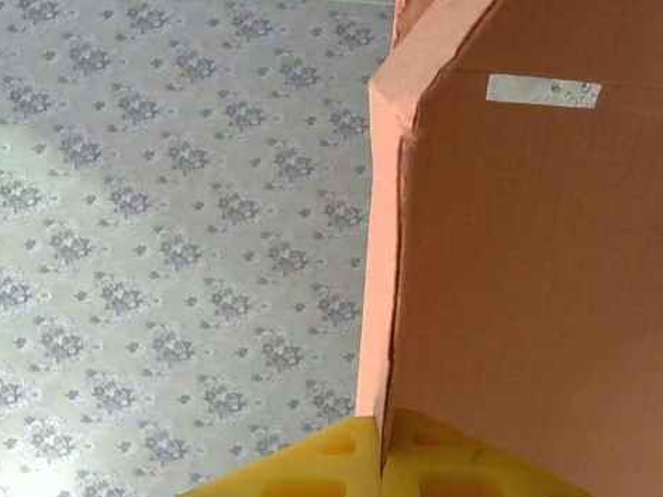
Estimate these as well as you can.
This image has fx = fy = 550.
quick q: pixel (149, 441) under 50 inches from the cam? Yes
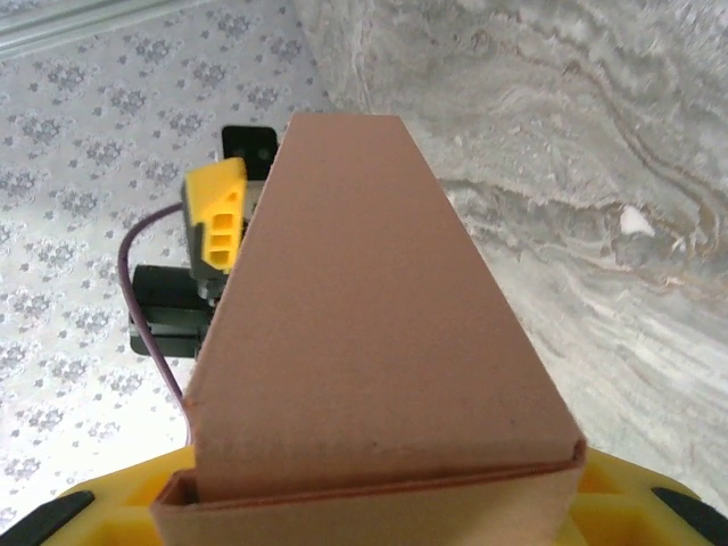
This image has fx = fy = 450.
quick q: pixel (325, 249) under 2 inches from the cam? No
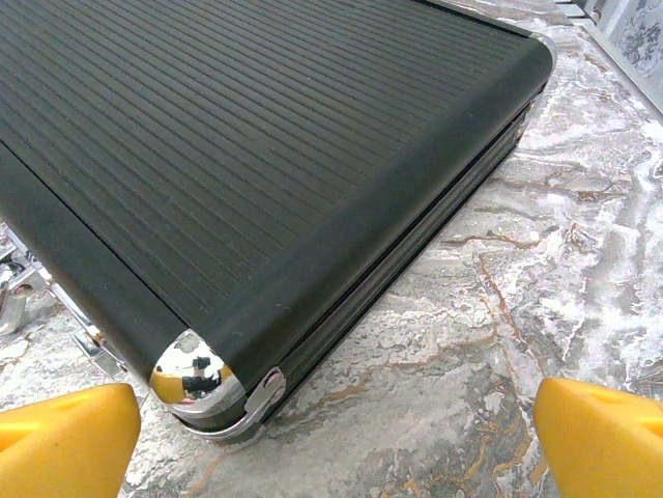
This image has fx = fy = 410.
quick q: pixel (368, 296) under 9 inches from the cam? Yes
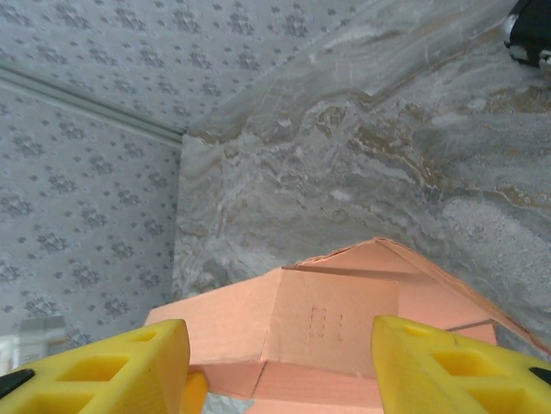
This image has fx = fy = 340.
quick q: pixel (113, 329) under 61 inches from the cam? Yes
